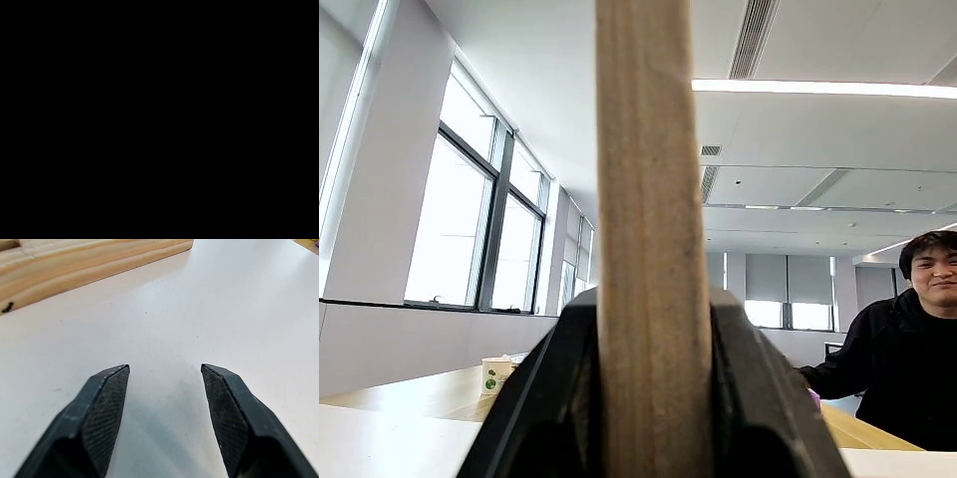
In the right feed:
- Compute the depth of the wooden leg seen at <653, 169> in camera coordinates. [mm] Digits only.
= 64
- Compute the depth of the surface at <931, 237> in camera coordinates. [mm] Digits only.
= 879
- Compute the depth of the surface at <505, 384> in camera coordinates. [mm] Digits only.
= 57
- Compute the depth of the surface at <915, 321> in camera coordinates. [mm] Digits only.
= 870
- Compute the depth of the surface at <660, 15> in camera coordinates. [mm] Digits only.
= 68
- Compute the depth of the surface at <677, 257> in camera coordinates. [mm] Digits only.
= 62
